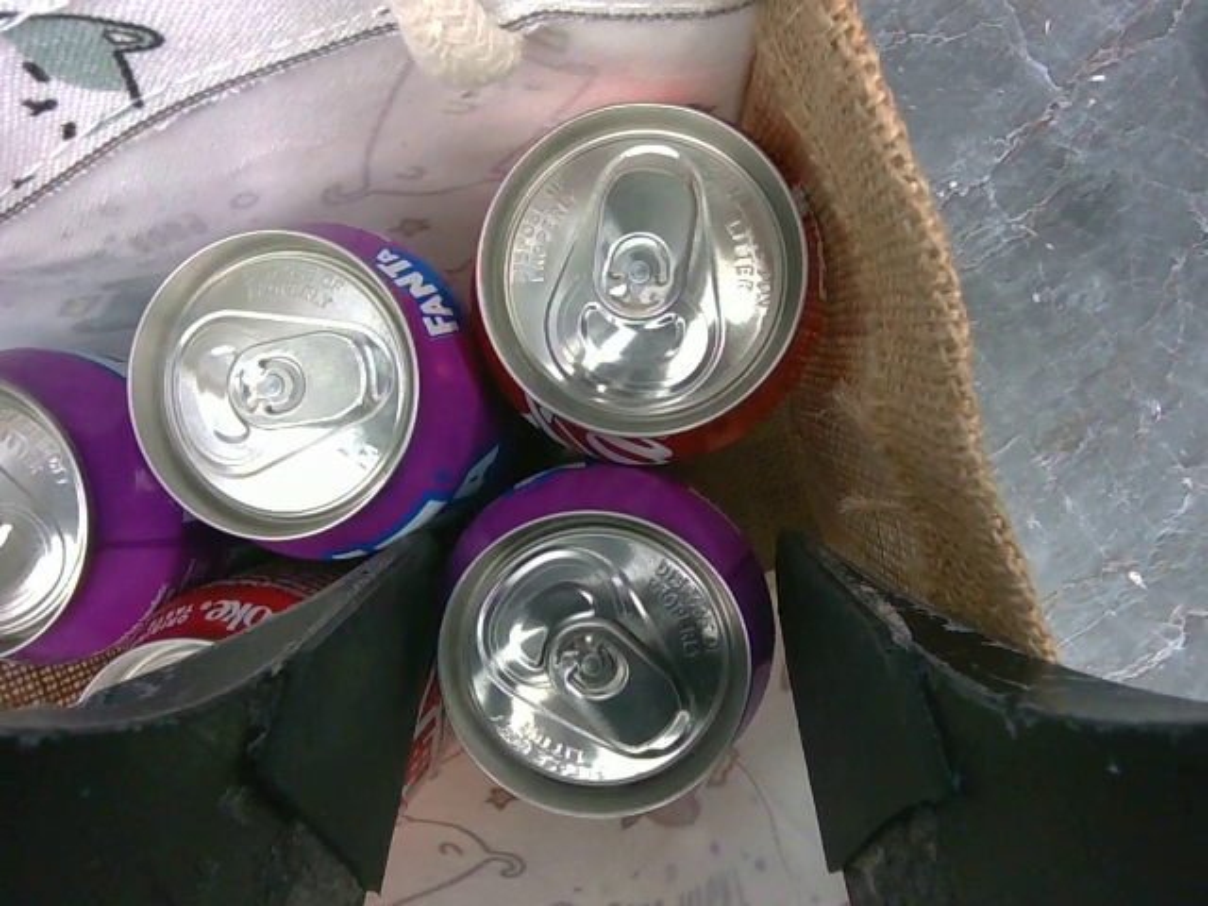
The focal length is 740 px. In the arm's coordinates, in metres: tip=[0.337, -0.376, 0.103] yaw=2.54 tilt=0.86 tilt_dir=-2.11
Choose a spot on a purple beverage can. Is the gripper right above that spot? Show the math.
Purple beverage can: pixel (610, 627)
Spot straight below the gripper: (603, 546)
Error right in the picture ≈ 0.003 m
Error up in the picture ≈ -0.009 m
Picture right, in the arm's axes = (cos(yaw), sin(yaw)) = (cos(2.54), sin(2.54)) = (-0.824, 0.566)
Picture up, in the arm's axes = (-sin(yaw), cos(yaw)) = (-0.566, -0.824)
Move = error right × picture right + error up × picture up = 0.003 × (-0.824, 0.566) + (-0.009) × (-0.566, -0.824) = (0.003, 0.009) m
Goal = tip + move = (0.337, -0.376) + (0.003, 0.009) = (0.340, -0.367) m
Length of the move = √(0.003² + 0.009²) = 0.009 m
Lined up (within 0.02 m)? 0.009 < 0.02, so yes
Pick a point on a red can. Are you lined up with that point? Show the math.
Red can: pixel (648, 284)
Spot straight below the gripper: (603, 546)
Error right in the picture ≈ 0.010 m
Error up in the picture ≈ 0.047 m
Picture right, in the arm's axes = (cos(yaw), sin(yaw)) = (cos(2.54), sin(2.54)) = (-0.824, 0.566)
Picture up, in the arm's axes = (-sin(yaw), cos(yaw)) = (-0.566, -0.824)
Move = error right × picture right + error up × picture up = 0.010 × (-0.824, 0.566) + 0.047 × (-0.566, -0.824) = (-0.035, -0.033) m
Goal = tip + move = (0.337, -0.376) + (-0.035, -0.033) = (0.302, -0.409) m
Length of the move = √((-0.035)² + (-0.033)²) = 0.048 m
Lined up (within 0.02 m)? 0.048 ≥ 0.02, so no
